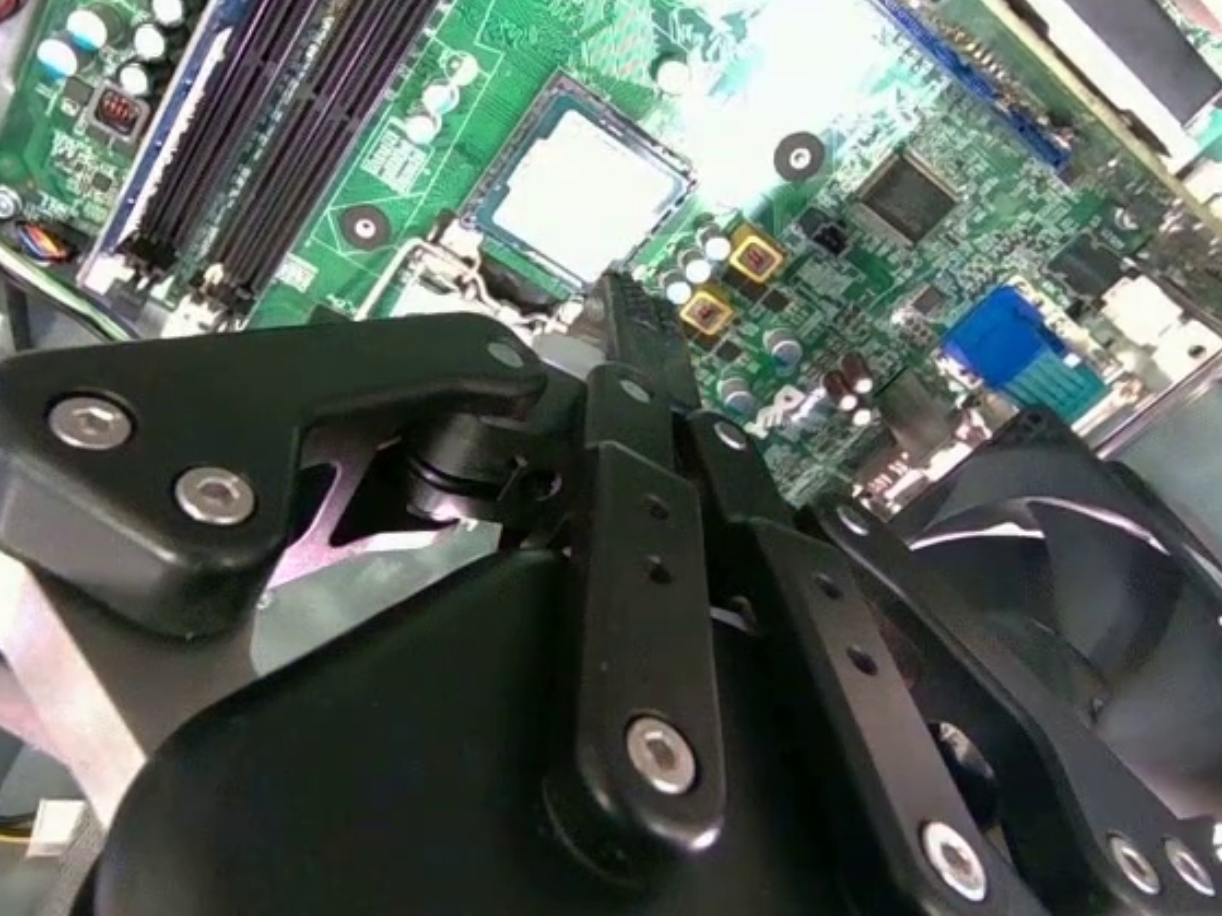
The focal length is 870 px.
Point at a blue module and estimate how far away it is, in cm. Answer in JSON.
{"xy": [1004, 342], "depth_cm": 21.7}
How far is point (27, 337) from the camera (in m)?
0.235
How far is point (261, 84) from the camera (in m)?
0.187
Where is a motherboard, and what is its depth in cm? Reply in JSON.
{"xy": [925, 210], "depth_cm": 21.3}
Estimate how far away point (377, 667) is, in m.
0.067
